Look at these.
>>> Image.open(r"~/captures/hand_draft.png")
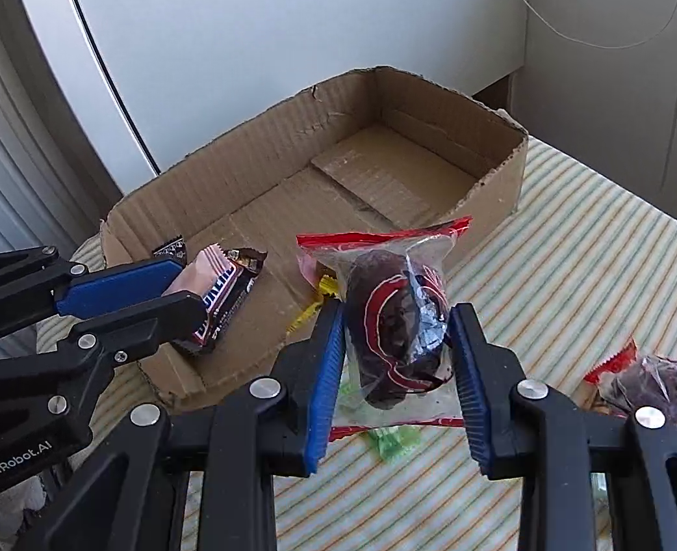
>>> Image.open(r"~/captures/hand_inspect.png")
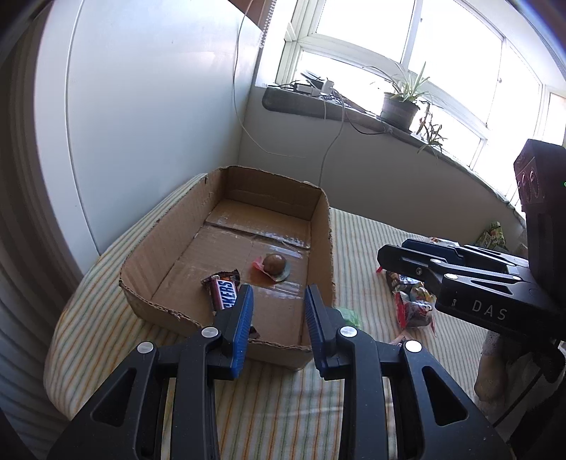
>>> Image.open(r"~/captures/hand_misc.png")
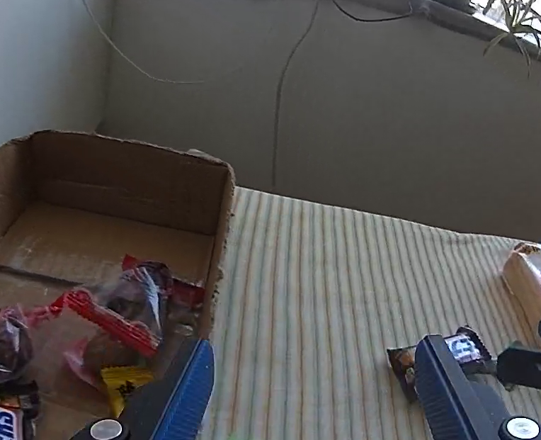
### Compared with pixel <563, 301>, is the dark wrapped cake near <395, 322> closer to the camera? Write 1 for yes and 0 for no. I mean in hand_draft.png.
1

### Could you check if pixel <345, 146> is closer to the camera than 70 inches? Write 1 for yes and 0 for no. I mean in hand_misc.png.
1

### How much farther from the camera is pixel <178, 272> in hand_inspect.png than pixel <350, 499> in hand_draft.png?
1.5 inches.

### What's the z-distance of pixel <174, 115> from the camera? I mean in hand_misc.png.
27.8 inches.

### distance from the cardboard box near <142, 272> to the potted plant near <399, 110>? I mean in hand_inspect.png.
32.0 inches.

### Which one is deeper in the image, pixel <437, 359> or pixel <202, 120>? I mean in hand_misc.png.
Pixel <202, 120>.

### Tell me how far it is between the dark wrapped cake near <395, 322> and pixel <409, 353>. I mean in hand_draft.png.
0.4 inches.

